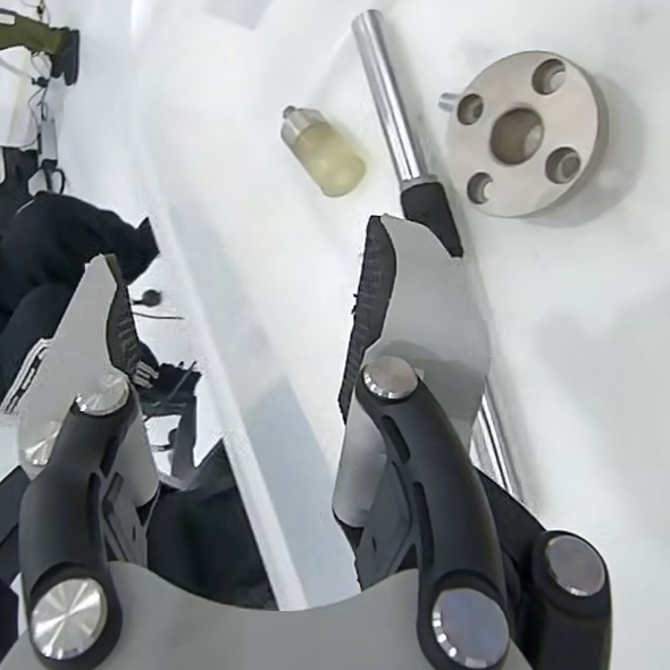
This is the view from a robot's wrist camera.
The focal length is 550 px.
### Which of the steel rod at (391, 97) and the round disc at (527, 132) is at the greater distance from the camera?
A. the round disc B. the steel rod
B

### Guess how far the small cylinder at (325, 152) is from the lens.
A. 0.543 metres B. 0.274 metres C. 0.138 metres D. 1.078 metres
B

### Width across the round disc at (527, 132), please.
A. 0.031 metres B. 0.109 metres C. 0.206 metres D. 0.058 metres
D

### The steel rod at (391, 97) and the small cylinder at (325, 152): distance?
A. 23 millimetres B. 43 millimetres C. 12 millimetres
B

